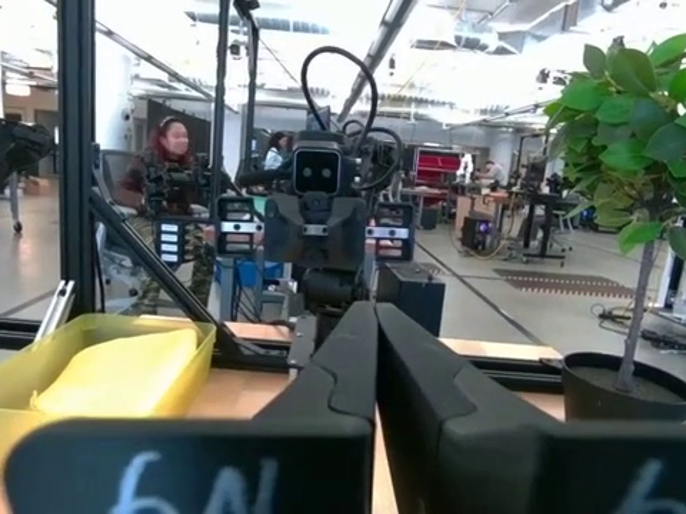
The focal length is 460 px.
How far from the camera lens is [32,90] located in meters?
4.267

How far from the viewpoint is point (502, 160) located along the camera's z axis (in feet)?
16.289

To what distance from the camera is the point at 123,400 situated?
463 millimetres

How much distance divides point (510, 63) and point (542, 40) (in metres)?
0.359

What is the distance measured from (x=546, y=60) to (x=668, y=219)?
492.2 centimetres

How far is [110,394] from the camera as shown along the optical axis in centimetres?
47.4

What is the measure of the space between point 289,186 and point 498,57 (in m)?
4.813

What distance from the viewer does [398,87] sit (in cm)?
464.3

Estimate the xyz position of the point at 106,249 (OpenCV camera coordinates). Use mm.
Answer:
(-341, -11, 654)

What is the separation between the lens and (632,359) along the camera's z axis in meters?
0.491

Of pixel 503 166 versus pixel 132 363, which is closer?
pixel 132 363

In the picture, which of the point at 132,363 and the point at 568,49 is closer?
the point at 132,363

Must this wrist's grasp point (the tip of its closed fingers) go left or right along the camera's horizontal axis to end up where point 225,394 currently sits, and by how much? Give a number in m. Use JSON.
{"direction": "left", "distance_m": 0.154}

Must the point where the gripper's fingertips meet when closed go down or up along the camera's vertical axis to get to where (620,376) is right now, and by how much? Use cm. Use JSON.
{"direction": "down", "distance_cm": 10.7}

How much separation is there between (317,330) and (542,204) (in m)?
4.892

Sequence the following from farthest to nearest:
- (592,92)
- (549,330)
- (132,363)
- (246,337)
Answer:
(549,330) > (246,337) > (132,363) > (592,92)

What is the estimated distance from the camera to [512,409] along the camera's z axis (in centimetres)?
6.3

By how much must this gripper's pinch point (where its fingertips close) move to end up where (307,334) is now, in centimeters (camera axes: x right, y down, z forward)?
(-6.2, 10.4, 62.1)

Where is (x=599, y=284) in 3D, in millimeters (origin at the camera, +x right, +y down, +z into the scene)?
(2445, 267, 4509)

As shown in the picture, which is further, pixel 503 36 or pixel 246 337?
pixel 503 36

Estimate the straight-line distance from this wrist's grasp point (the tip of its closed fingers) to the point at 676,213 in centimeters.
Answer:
39.2

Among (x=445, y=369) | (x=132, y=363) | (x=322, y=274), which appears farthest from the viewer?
(x=322, y=274)

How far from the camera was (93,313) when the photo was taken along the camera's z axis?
630 millimetres

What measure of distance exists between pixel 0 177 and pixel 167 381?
18.68 inches

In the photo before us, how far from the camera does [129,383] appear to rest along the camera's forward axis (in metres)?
0.500

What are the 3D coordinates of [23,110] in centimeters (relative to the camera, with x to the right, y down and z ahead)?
(-303.6, -139.1, 425.3)

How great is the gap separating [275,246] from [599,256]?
5.780 m
